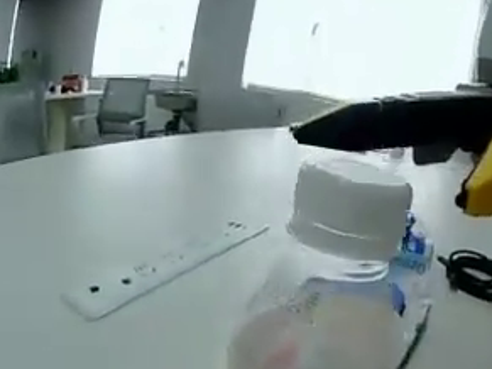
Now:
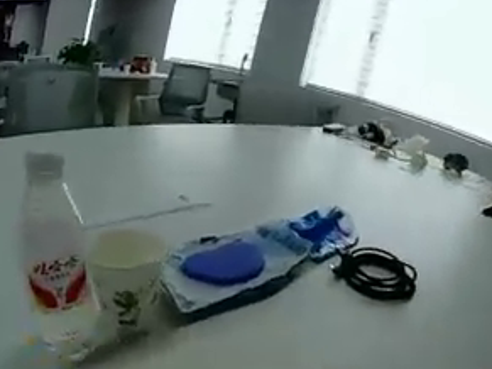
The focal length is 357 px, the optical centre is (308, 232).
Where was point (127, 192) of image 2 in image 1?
[161, 227]
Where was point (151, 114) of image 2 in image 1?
[89, 134]
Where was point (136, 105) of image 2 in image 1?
[73, 127]
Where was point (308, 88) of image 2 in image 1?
[250, 89]
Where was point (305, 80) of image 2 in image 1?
[246, 81]
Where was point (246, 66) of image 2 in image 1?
[182, 73]
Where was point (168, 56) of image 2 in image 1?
[95, 73]
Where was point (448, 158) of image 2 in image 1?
hidden
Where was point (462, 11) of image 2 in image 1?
out of view
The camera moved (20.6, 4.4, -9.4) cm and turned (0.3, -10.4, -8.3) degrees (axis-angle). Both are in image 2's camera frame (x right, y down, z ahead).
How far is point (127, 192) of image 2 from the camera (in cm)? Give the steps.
Same point in image 1: (161, 227)
Lens distortion: too large to triangulate
Depth by eye ≈ 55.8 cm
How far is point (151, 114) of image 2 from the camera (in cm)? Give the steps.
Same point in image 1: (89, 134)
Lens distortion: too large to triangulate
Depth by eye ≈ 290.6 cm
